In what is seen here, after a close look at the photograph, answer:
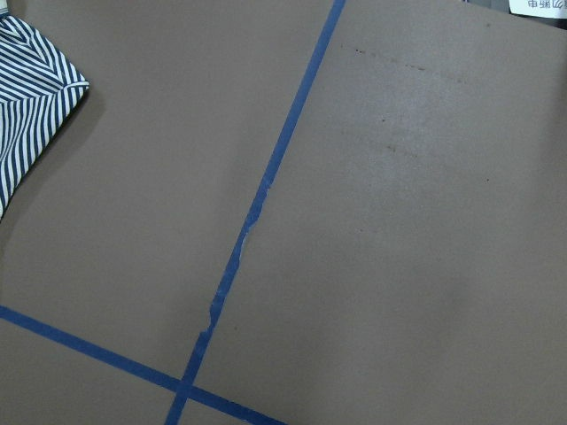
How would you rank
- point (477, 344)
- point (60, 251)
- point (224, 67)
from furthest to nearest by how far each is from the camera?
point (224, 67)
point (60, 251)
point (477, 344)

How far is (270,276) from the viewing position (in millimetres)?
337

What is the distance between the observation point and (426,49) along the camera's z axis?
37.1 centimetres

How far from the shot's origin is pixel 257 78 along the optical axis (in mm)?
373

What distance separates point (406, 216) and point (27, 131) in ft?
1.110

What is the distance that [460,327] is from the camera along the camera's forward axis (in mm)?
322

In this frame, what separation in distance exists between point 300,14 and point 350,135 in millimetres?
128

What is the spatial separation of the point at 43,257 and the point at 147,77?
0.183 meters

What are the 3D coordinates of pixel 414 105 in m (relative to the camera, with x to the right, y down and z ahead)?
(0.114, -0.093, 0.361)

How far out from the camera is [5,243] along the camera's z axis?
35.2 cm

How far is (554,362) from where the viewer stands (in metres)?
0.314

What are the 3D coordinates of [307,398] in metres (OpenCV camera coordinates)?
(0.018, 0.145, 0.317)

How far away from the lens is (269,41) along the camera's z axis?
14.95 inches

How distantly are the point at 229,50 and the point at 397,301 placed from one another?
268 mm

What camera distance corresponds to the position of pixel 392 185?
347 millimetres

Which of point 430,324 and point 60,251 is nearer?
point 430,324

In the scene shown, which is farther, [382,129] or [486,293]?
[382,129]

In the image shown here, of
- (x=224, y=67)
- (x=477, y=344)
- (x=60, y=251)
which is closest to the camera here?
(x=477, y=344)

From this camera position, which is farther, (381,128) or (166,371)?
(381,128)

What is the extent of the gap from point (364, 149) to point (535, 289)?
17.7cm

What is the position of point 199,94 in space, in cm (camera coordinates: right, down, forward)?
(-7.7, -10.6, 37.2)

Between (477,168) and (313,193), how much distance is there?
140mm

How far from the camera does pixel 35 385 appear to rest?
0.327 metres
